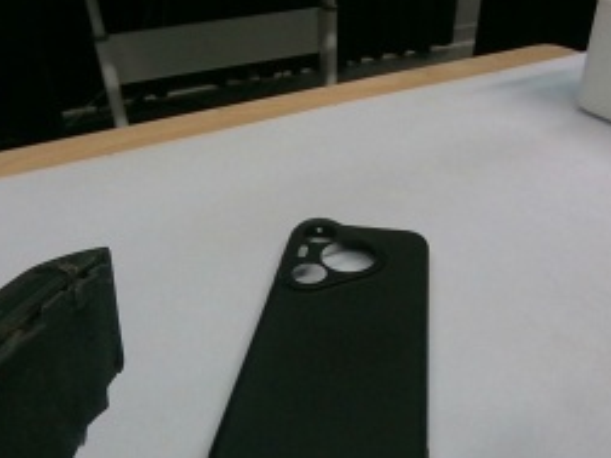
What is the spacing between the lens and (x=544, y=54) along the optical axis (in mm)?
648

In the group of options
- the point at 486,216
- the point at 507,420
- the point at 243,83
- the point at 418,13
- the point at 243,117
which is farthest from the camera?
the point at 418,13

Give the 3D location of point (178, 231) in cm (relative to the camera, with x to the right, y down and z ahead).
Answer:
(-7.6, 0.2, 32.0)

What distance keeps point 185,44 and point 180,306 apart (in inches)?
63.14

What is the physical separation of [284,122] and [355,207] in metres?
0.148

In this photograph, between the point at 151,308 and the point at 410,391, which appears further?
the point at 151,308

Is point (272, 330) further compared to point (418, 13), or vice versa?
point (418, 13)

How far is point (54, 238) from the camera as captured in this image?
0.317 meters

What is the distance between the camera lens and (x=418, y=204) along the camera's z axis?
1.117 feet

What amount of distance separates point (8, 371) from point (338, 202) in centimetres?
29.0

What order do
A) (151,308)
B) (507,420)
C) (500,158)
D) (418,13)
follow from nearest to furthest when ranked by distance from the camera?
(507,420), (151,308), (500,158), (418,13)

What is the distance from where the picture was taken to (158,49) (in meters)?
1.686

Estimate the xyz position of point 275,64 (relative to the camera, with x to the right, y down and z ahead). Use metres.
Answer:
(-0.126, -0.700, 2.282)

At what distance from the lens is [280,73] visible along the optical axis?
2316mm

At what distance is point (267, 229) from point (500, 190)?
0.527ft

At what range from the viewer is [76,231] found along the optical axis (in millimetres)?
323

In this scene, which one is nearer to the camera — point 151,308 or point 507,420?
point 507,420

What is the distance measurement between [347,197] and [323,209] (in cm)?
2.3

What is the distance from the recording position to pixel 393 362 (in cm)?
21.6

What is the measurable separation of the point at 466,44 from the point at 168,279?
2813 mm

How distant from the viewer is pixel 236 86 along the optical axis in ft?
7.447

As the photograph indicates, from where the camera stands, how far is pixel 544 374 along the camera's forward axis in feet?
0.728

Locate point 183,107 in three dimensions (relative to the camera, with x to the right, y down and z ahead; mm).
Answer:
(-477, -473, 2109)
